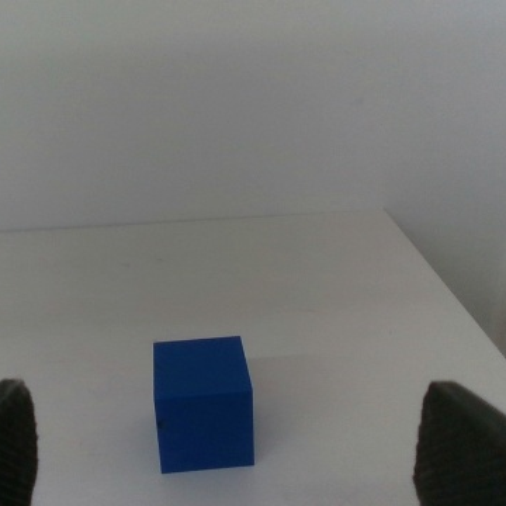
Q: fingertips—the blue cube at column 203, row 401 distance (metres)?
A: 0.199 m
